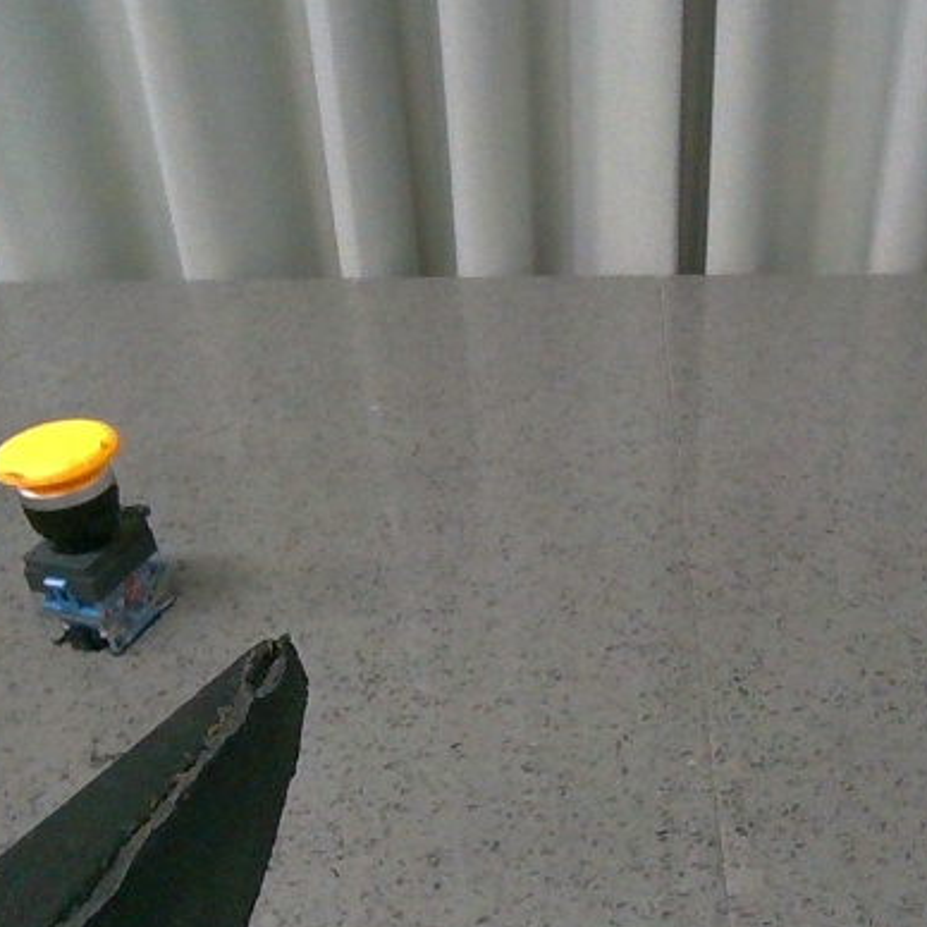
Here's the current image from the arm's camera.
> Left or right: where is the yellow cap @ (48, 459) relative to the jaws?
left
> Along the line the hand is pointing, how far ahead of the fingertips does the yellow cap @ (48, 459) lie in centimeters?
~18.9 cm
